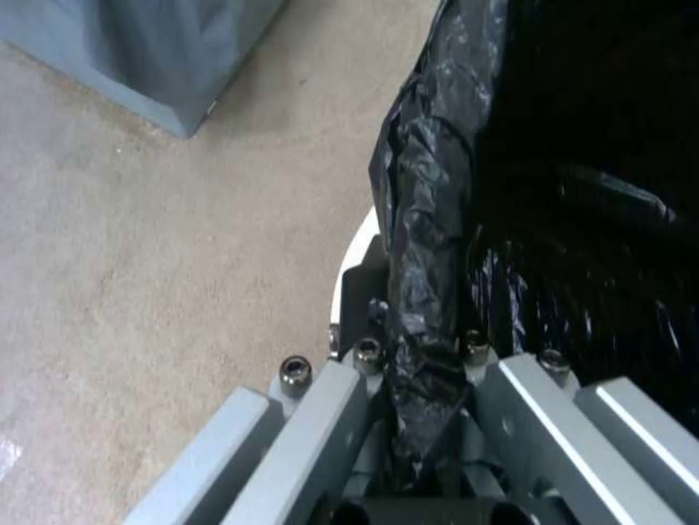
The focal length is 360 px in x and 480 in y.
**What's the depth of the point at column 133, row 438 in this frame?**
about 418 mm

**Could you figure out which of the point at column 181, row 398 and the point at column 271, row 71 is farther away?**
the point at column 271, row 71

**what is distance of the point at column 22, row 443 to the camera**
about 417 mm

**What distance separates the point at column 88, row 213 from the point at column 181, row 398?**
about 273 mm

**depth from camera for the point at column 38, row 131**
about 580 mm

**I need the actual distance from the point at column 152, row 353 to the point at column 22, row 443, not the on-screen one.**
about 157 mm

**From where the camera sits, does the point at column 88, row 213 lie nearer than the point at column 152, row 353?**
no

